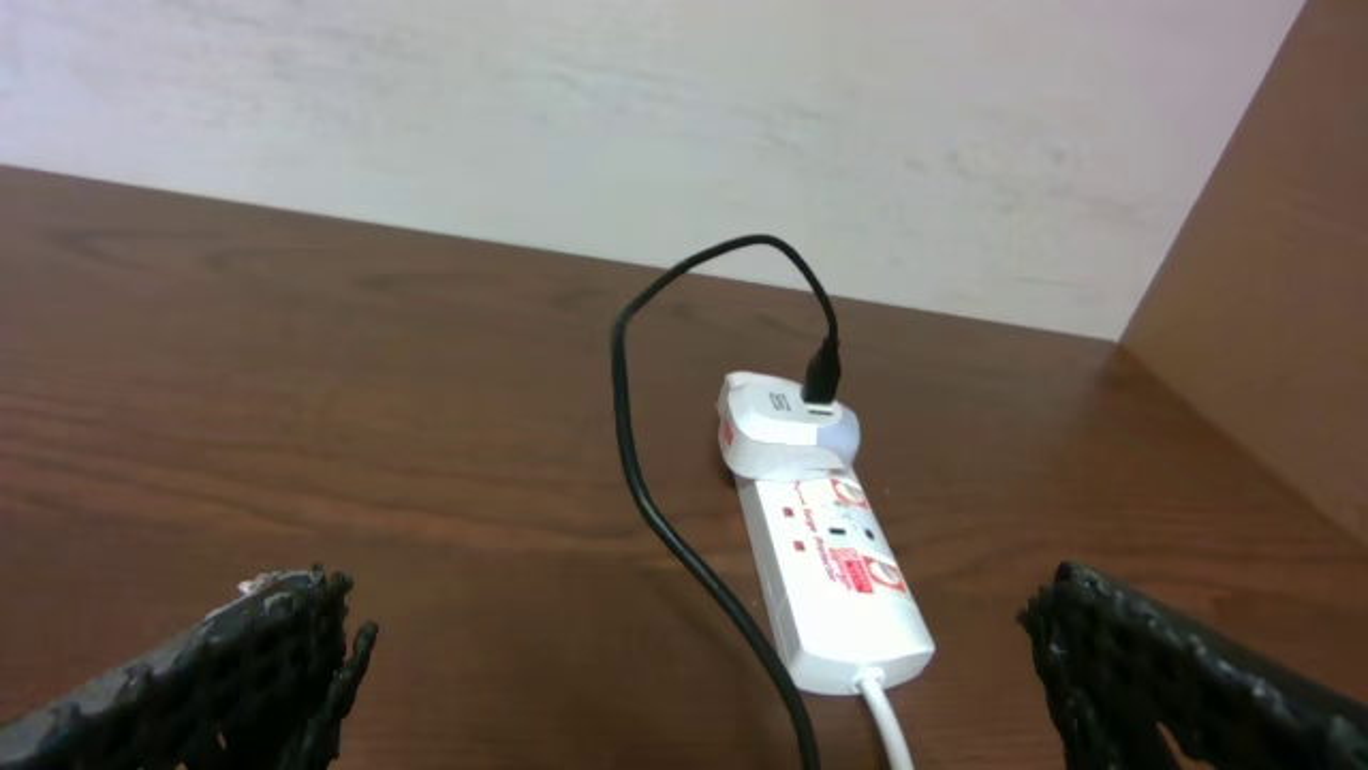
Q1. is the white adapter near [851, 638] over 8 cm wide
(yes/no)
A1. no

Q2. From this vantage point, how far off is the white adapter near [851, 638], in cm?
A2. 27.0 cm

